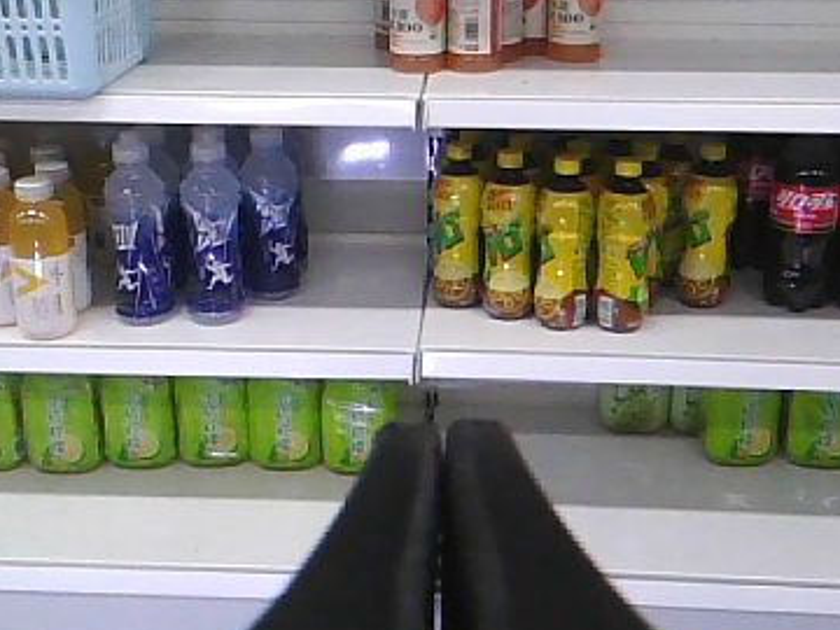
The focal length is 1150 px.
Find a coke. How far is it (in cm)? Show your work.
Location: (806, 173)
Edges: (771, 221), (834, 227)
Apparent size = √((834 - 771)² + (227 - 221)²) = 63 px
Real size ≈ 7.2 cm
Distance = focal length × real size / apparent size = 1150 × 7.2 / 63 = 131.4 cm
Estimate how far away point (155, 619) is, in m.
1.39
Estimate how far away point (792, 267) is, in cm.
138.4
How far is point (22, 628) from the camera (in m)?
1.41
